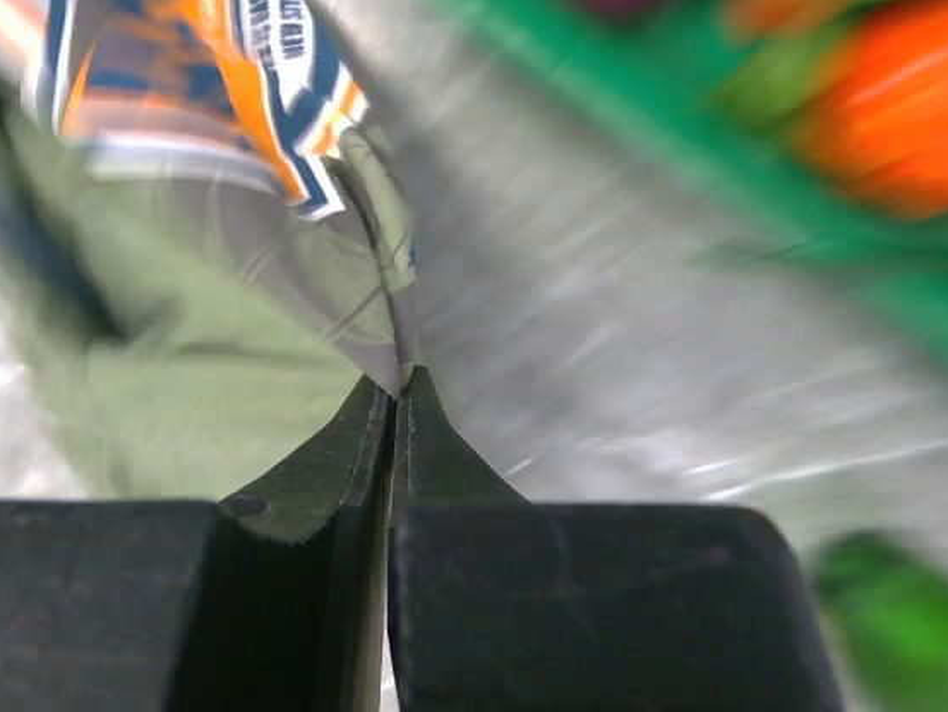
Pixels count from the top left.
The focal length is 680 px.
Would at least one of these be false in the camera view: 'the green bottle at (x=890, y=604) is right of the gripper', 'the gripper is left of the green bottle at (x=890, y=604)'?
no
If the garment at (x=139, y=78) had to be moved to sit on the centre marker, should it go left or right?
right
